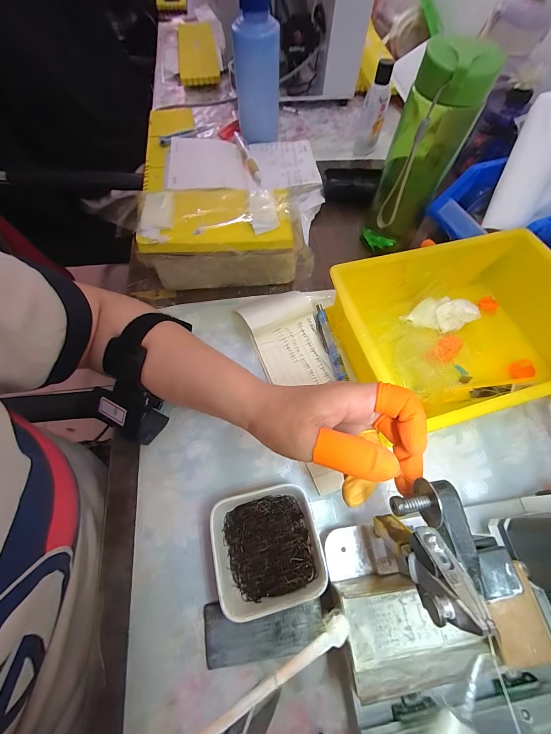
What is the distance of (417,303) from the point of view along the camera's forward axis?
1.136 ft

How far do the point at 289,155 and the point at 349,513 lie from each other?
53.8 cm

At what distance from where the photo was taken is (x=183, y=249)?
0.992 feet

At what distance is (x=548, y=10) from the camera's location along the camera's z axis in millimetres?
382

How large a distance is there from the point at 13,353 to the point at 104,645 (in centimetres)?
21.8

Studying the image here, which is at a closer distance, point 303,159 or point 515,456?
point 515,456

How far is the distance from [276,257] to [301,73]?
0.508 metres

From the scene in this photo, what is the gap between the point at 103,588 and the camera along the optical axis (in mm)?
238

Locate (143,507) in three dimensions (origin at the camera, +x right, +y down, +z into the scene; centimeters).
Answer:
(-11.6, 12.4, 26.5)

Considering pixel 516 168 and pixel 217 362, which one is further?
pixel 516 168

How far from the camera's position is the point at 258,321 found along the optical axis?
1.065ft

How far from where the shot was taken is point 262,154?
509 millimetres

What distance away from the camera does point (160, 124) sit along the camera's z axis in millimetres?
577

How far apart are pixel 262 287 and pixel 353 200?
0.682ft

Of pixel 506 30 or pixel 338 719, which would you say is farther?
pixel 506 30

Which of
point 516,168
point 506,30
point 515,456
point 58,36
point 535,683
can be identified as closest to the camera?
point 535,683

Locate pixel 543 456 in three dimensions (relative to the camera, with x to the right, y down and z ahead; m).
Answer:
(0.264, 0.089, 0.296)

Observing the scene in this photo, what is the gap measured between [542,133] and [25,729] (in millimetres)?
703

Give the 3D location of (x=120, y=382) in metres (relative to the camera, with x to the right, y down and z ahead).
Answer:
(-0.137, 0.013, 0.267)

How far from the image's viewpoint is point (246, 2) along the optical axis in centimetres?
39.0

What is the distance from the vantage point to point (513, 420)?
31.2 centimetres

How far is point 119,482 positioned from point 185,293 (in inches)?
8.73

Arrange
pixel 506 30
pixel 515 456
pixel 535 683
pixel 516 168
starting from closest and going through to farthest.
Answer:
pixel 535 683 → pixel 515 456 → pixel 516 168 → pixel 506 30
